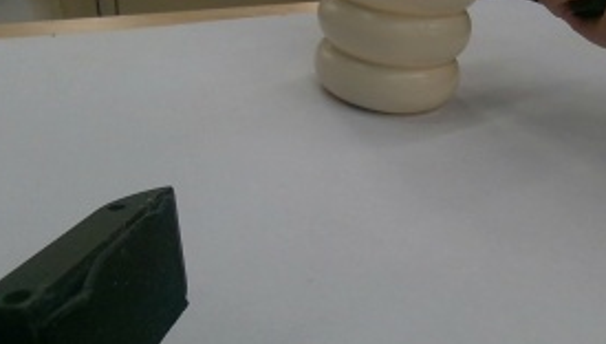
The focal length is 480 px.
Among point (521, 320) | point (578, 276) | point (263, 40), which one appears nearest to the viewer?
point (521, 320)

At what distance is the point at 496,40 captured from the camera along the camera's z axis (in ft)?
1.570

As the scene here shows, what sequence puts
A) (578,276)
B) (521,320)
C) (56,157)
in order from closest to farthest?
1. (521,320)
2. (578,276)
3. (56,157)

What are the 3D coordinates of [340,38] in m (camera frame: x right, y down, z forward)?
(0.025, -0.084, 0.305)

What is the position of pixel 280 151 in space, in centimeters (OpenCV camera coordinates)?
(-1.1, -1.1, 27.2)

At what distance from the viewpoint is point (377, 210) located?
0.230 meters

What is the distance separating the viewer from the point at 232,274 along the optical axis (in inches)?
7.50

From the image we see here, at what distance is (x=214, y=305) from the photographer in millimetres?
178

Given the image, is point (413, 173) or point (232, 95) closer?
point (413, 173)

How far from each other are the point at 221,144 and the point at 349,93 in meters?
0.093

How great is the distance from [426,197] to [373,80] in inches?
3.82

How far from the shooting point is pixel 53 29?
44.4cm

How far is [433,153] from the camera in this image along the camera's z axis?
0.916 ft

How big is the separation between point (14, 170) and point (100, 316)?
20.1 cm

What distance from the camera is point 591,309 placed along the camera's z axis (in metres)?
0.180

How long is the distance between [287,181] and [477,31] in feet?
1.156

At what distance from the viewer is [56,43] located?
1.256 feet

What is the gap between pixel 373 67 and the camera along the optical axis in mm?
303

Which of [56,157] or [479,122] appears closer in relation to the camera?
[56,157]

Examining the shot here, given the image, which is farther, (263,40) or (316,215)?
(263,40)

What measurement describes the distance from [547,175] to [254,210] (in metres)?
0.172

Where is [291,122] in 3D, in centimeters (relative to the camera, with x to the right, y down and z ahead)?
(-0.6, -3.0, 30.1)

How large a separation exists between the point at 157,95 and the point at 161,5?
1.323m
